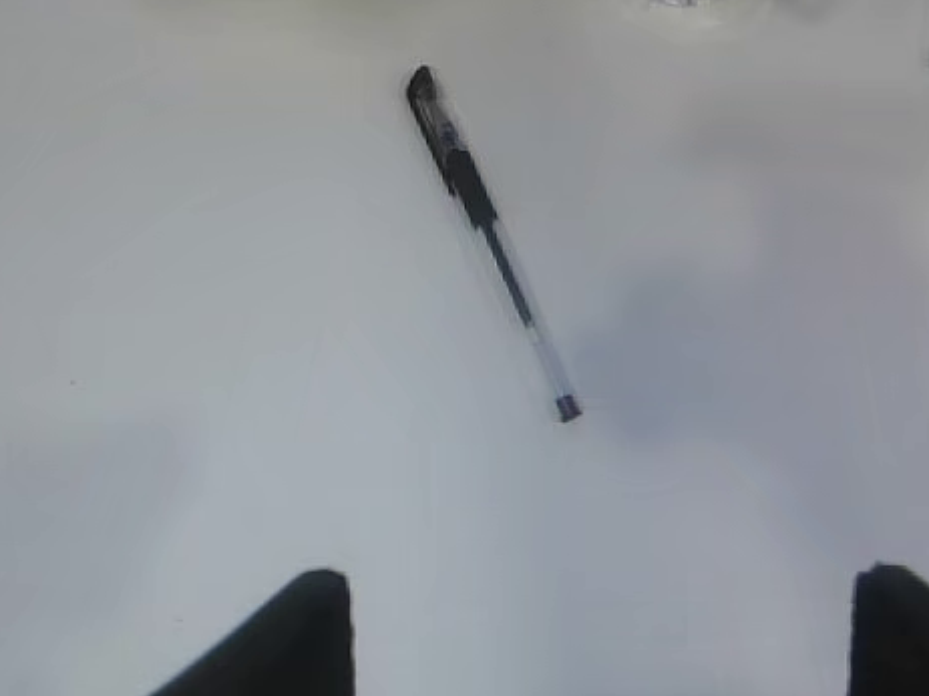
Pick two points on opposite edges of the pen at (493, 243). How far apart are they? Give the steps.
Actual size ≈ 14.9 cm
Edges: (413, 75), (576, 416)
Size in the image = √((576 - 413)² + (416 - 75)²) = 378 px
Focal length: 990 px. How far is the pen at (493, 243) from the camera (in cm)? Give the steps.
Distance from the camera = focal length · actual size / size in the image = 990 · 14.9 / 378 = 39.0 cm
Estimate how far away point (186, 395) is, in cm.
35.4
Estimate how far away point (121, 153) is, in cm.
37.0
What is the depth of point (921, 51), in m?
0.43
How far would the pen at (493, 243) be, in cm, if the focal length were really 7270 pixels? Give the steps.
Distance from the camera = focal length · actual size / size in the image = 7270 · 14.9 / 378 = 286.6 cm
